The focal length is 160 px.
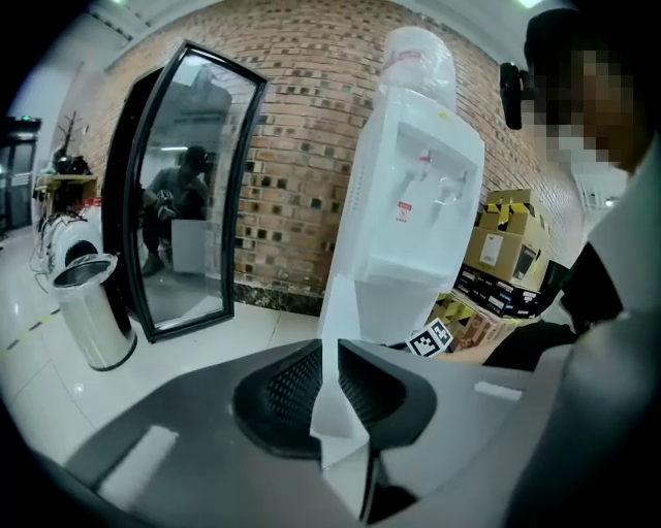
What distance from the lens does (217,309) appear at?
58.5 centimetres

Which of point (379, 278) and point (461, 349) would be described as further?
point (461, 349)

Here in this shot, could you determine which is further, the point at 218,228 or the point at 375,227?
the point at 218,228

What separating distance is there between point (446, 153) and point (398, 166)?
0.439 ft

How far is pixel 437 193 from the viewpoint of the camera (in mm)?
310

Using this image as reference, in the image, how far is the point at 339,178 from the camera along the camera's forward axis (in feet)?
2.087

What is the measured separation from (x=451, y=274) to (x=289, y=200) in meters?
0.660

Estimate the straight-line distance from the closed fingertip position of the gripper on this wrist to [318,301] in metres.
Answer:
0.694

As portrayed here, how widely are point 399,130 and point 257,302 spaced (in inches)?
34.56

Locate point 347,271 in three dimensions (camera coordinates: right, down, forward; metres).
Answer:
(0.039, 0.020, 0.337)

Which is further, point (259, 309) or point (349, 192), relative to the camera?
point (259, 309)

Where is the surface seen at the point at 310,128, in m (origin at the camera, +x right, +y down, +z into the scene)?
(-0.085, -0.599, 0.563)

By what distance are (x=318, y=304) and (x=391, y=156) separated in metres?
0.705

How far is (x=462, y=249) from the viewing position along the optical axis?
32.8 cm

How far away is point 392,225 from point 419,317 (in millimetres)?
297

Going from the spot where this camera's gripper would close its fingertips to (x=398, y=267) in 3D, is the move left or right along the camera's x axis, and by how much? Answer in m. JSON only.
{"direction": "right", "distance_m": 0.137}

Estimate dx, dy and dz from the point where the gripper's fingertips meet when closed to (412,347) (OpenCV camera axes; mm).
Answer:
(175, 133, 185)

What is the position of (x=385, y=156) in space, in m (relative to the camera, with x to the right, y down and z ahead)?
(0.108, -0.206, 0.256)

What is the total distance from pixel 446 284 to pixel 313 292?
58.8cm

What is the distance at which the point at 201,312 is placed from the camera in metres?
0.544

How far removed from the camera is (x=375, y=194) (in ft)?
0.907

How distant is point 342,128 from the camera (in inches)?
22.34

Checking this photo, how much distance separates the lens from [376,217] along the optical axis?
290 mm

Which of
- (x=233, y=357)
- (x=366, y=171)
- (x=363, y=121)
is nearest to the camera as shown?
(x=366, y=171)

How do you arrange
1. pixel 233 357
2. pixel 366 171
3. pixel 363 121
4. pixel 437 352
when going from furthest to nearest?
pixel 363 121 → pixel 233 357 → pixel 366 171 → pixel 437 352

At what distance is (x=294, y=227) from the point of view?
27.13 inches

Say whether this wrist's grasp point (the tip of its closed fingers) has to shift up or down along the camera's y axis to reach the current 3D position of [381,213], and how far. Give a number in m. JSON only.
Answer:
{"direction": "up", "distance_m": 0.150}
